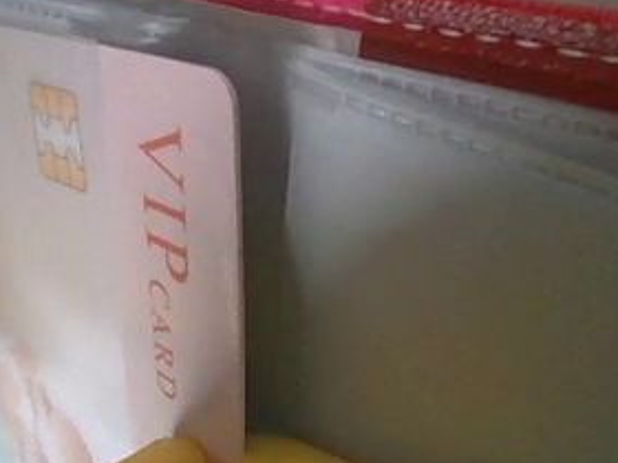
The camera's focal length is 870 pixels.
In the real scene, the pale credit card at 100,267 and the surface at 393,261 are separated by 0.037 m, point to point.
In the depth comparison of the surface at 528,274 and the pale credit card at 100,267, the closer one is the surface at 528,274.
Straight-line distance, the surface at 528,274 to the surface at 235,201: 0.026 m.
Along the camera's viewing axis, the surface at 259,411 is 0.097 m out.
The real-world distance between the surface at 259,411 and the surface at 49,113 is approximately 0.041 m.
